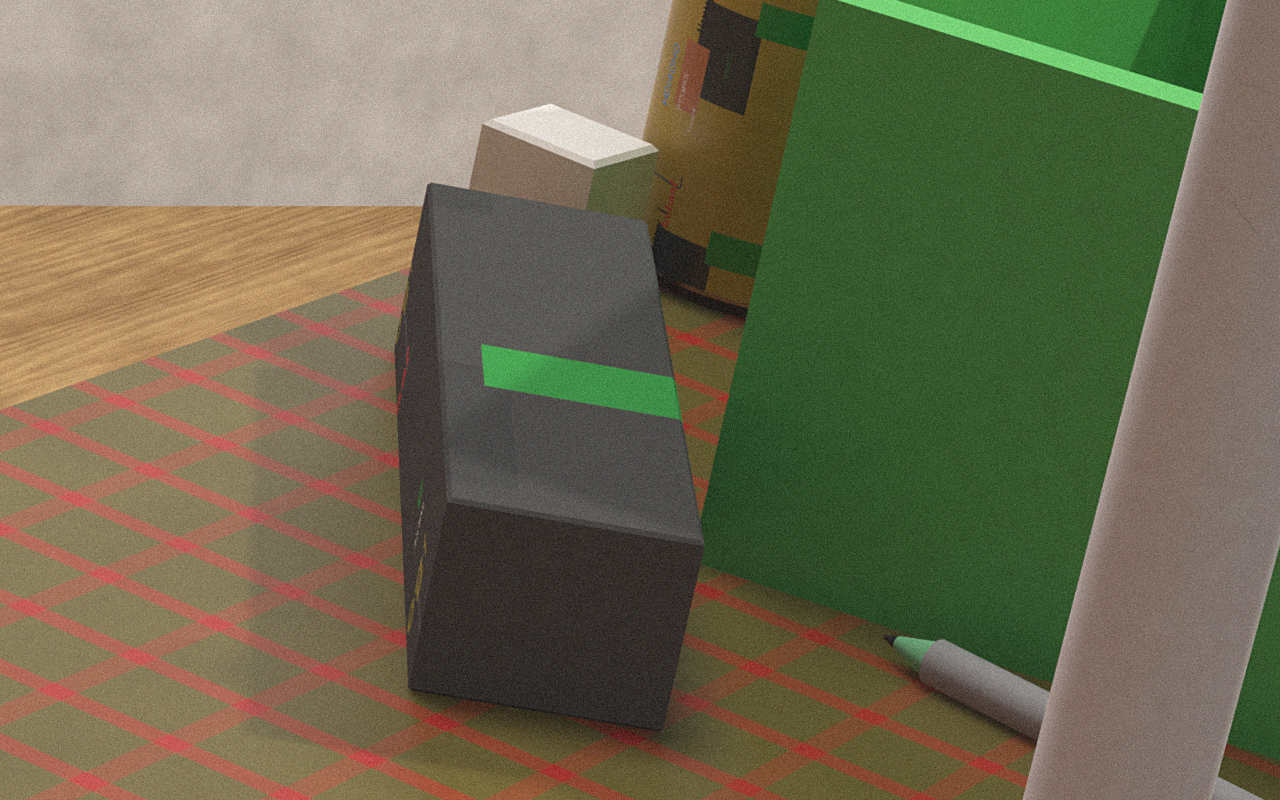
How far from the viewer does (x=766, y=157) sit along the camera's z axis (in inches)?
46.95

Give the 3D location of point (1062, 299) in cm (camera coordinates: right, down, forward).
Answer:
(8.1, -1.9, 102.3)

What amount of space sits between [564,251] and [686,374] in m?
0.072

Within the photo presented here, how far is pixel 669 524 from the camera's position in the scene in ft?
3.193

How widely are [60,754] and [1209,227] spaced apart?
322mm

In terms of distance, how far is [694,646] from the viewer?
1024 millimetres

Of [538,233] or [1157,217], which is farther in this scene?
[538,233]

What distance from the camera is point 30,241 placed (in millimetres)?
3732

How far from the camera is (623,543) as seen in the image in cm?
96.8

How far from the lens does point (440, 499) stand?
0.977 m

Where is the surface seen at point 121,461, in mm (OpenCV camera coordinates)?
(-102, 12, 1052)

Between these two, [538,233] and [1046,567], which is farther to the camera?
[538,233]

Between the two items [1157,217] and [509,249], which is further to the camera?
[509,249]

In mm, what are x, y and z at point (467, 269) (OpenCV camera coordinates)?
(-35, -27, 1082)

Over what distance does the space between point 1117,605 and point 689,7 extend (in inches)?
21.11

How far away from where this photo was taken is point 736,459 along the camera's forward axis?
3.464ft

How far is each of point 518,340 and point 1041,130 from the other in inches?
4.45

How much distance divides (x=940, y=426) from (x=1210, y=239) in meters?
0.379

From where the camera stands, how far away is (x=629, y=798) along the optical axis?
0.952 metres

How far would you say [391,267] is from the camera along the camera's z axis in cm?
383.9

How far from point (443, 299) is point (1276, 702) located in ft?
0.601
